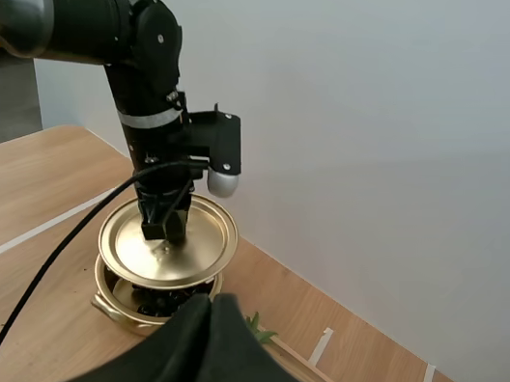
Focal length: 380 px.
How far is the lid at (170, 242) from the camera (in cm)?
46.9
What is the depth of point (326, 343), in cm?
56.9
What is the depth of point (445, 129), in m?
0.43
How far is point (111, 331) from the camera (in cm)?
49.0
